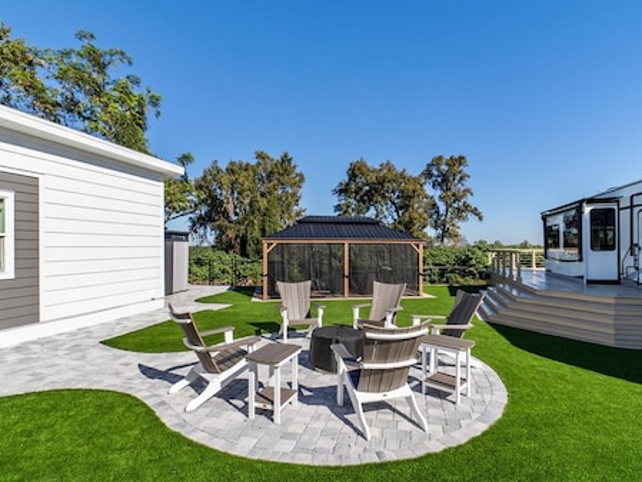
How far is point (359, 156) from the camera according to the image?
27.6 m

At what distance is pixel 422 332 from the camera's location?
123 inches

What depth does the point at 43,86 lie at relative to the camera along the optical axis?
17.2m

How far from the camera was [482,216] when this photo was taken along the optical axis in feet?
89.6

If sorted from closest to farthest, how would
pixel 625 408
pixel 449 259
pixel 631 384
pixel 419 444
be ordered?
pixel 419 444 → pixel 625 408 → pixel 631 384 → pixel 449 259

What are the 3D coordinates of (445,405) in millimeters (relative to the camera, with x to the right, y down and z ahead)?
(1357, 1779, 3684)

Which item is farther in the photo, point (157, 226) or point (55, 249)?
point (157, 226)

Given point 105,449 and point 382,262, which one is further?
point 382,262

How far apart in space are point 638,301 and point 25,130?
11.8 metres

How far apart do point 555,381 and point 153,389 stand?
5.05 m

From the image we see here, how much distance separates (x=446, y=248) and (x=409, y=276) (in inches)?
199

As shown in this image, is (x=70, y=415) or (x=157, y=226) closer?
(x=70, y=415)

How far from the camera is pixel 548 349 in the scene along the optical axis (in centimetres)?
585

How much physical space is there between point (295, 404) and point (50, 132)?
657cm

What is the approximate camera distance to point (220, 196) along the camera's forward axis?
24.9 meters

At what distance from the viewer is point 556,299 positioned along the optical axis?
7.54 metres

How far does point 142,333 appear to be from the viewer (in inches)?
275

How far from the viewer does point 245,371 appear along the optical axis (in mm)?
4374

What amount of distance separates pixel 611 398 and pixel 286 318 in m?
4.64

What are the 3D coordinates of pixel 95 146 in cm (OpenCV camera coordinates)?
(-467, -196, 756)

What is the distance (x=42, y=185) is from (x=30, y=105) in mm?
14841

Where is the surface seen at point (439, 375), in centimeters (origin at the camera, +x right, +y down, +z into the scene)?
(142, 159, 404)

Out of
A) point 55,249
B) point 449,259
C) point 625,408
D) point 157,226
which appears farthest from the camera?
point 449,259
